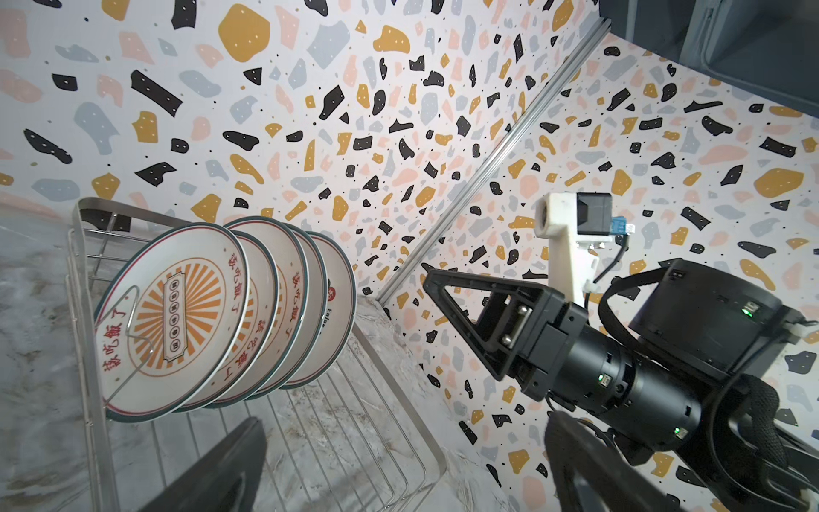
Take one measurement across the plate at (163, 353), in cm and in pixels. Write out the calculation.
Real span ≈ 18.0 cm
Edges: (170, 230), (173, 410)
Apparent span = √((173 − 170)² + (410 − 230)²) = 180 px
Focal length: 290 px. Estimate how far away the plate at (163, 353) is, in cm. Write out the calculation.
Depth = focal length × real span / apparent span = 290 × 18.0 / 180 = 29.0 cm
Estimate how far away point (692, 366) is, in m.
0.189
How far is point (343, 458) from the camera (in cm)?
40.6
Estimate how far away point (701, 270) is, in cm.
19.0
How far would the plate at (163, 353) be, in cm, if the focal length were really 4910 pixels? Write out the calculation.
Depth = focal length × real span / apparent span = 4910 × 18.0 / 180 = 491.0 cm
